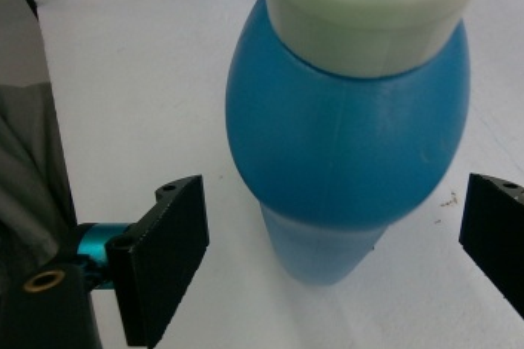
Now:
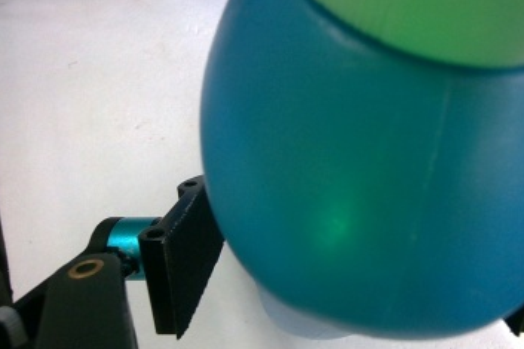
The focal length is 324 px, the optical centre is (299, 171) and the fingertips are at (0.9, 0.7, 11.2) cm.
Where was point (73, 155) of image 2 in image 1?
[122, 129]
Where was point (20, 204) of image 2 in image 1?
[82, 169]
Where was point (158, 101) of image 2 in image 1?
[192, 83]
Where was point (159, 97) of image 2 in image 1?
[194, 79]
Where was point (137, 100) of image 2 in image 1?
[175, 82]
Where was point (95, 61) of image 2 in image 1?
[140, 47]
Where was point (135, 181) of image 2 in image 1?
[173, 153]
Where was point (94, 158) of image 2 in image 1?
[139, 132]
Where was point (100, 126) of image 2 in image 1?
[144, 105]
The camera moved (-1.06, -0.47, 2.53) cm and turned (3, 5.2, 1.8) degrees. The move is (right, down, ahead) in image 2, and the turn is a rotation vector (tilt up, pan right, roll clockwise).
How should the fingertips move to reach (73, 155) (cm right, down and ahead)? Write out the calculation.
Same point in image 1: (122, 129)
Lens distortion: small
Corrected for the turn = (122, 129) rotated by (-3, -5.2, -1.8) degrees = (82, 151)
Parallax in x = 82 - 73 = 9 px, too small to triangulate
Depth by eye ≈ 21.2 cm
Right of the camera ≈ -15.0 cm
Down from the camera ≈ -1.1 cm
Offset = (right, down, depth) - fingertips = (-15.0, -1.1, 21.2) - (0.9, 0.7, 11.2) = (-15.9, -1.8, 10.0) cm
Is that point where the fingertips would close? no
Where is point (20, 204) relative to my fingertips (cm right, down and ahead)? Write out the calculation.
Same point in image 1: (82, 169)
Lens distortion: small, but there's too little parallax to triangulate reliably
Depth by eye ≈ 19.6 cm
Right of the camera ≈ -17.1 cm
Down from the camera ≈ 2.0 cm
Offset = (right, down, depth) - fingertips = (-17.1, 2.0, 19.6) - (0.9, 0.7, 11.2) = (-18.0, 1.3, 8.4) cm
Is that point where the fingertips would close? no
